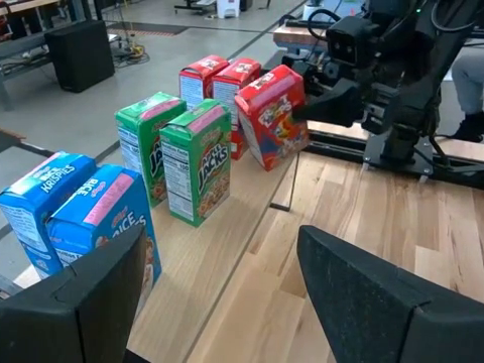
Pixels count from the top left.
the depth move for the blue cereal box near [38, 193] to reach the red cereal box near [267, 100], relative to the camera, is farther
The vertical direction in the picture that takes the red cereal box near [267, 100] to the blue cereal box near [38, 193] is down.
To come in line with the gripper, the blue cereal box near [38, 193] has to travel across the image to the right.
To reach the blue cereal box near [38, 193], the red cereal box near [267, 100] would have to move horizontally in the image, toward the left.
